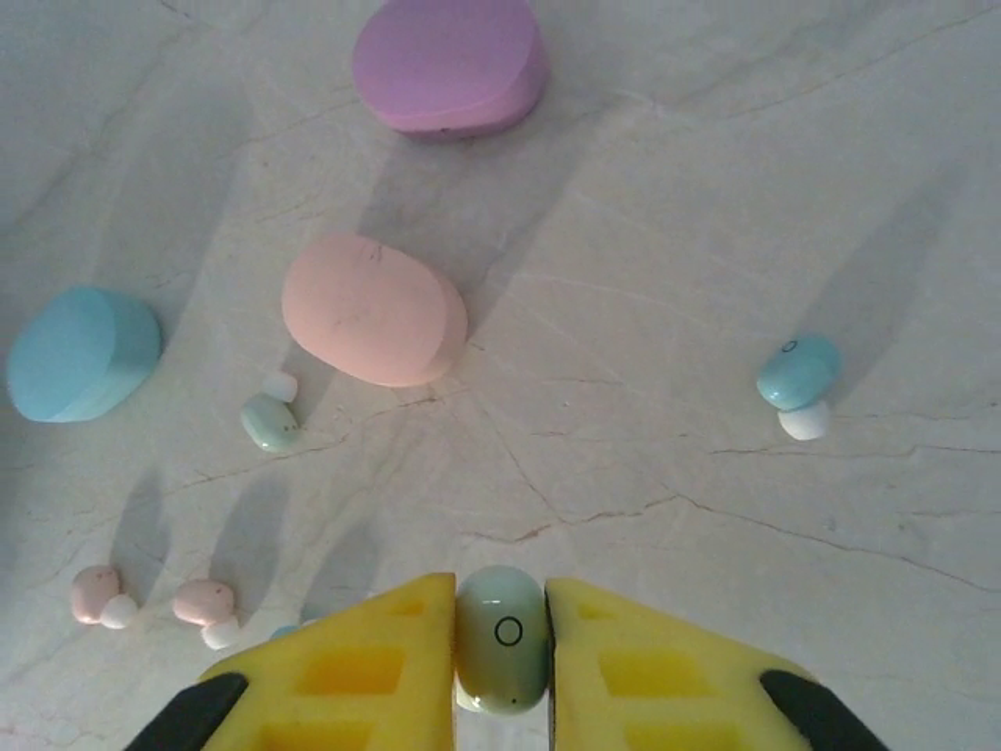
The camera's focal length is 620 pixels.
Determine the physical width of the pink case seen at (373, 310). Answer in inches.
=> 1.6 inches
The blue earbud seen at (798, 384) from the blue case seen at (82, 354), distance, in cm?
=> 23.7 centimeters
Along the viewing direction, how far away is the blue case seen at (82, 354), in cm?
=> 22.2 centimeters
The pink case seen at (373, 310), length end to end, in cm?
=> 6.2 centimeters
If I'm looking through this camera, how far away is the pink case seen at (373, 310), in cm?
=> 18.4 centimeters
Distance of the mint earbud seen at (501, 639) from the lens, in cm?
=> 8.4 centimeters
